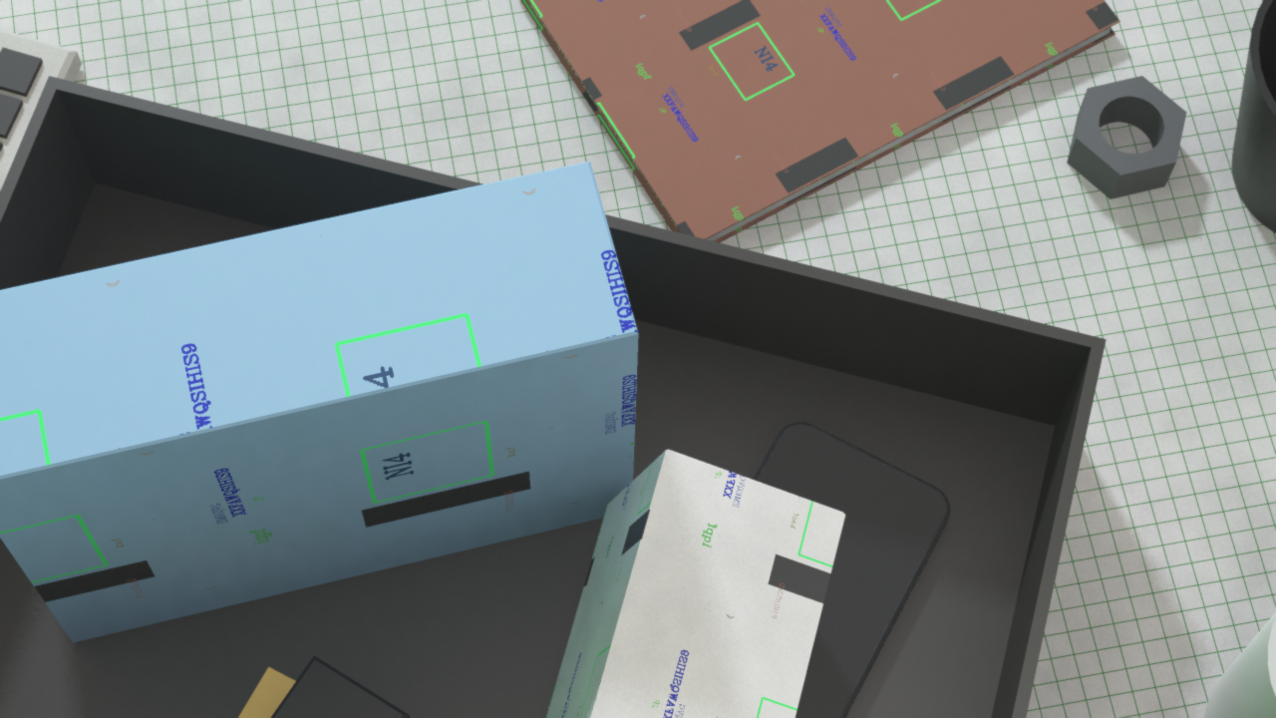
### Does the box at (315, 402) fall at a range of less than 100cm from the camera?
yes

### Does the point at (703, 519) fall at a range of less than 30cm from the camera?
no

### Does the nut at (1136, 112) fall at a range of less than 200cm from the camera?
yes

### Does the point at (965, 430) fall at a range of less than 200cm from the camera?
yes

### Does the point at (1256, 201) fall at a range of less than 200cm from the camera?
yes

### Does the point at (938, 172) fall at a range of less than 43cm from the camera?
no

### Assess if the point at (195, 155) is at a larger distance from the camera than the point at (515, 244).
yes

